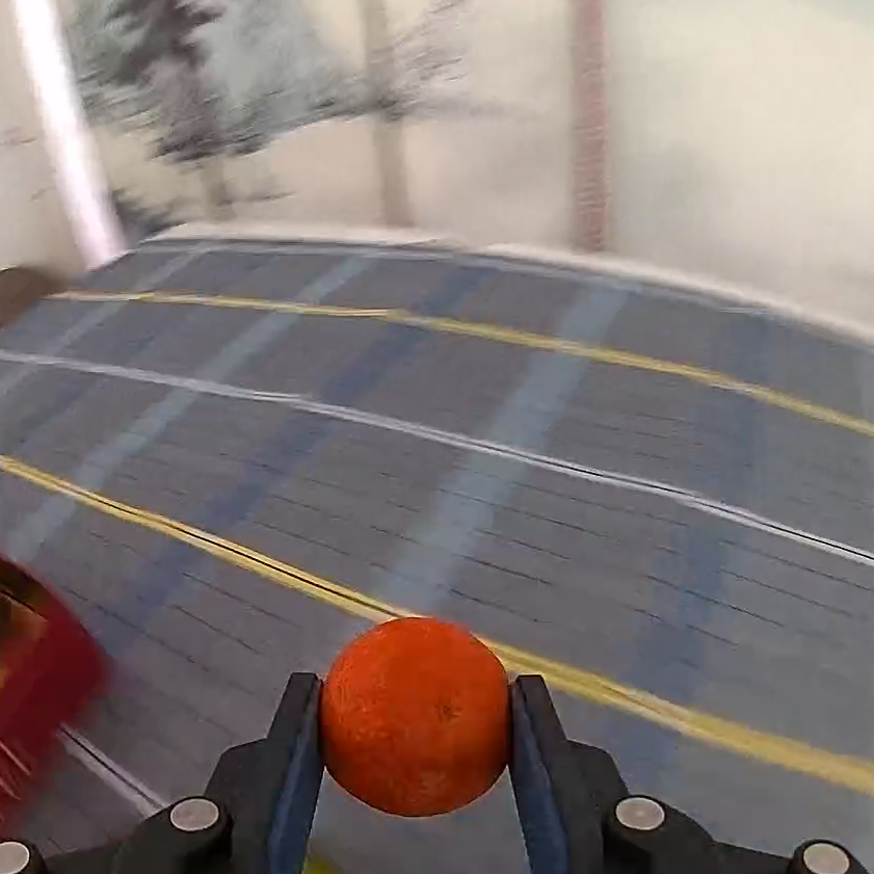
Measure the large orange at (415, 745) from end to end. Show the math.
Physical size: about 3.5 cm
Edge pixels: (415, 617), (415, 816)
Size in the image = 816 - 617 = 199 px
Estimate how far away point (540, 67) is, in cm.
66.6
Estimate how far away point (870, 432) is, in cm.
29.1
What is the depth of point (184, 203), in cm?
136.7
